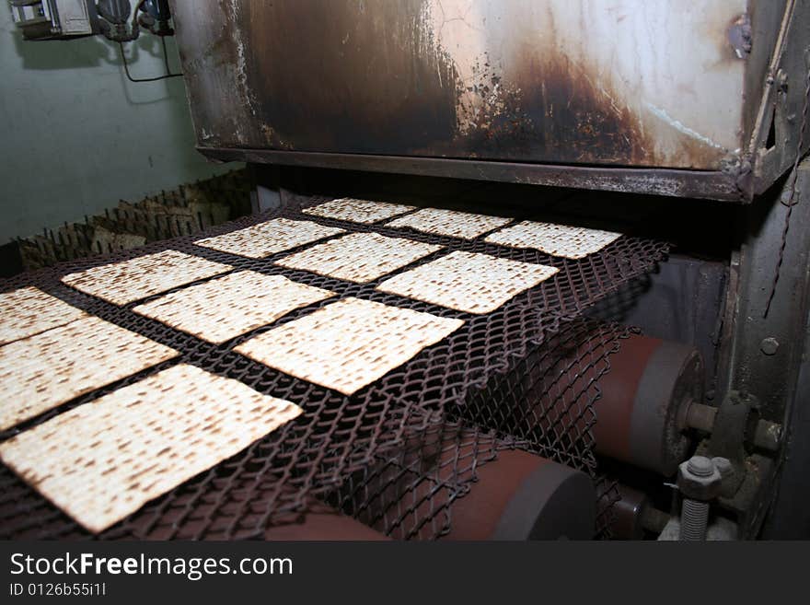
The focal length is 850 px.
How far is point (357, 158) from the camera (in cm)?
126.4
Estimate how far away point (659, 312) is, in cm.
122.8
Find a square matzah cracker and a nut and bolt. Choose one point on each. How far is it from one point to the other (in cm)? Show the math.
Square matzah cracker: pixel (347, 343), depth ~ 86.2 cm
Nut and bolt: pixel (698, 494), depth ~ 93.4 cm
Difference across the image ~ 41.5 cm
Depth difference = 93.4 - 86.2 = 7.2 cm
Total distance = sqrt(difference across the image**2 + depth difference**2) = sqrt(41.5**2 + 7.2**2) = 42.1 cm
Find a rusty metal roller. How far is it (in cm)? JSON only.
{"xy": [488, 497], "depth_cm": 81.3}
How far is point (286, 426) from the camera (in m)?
0.74
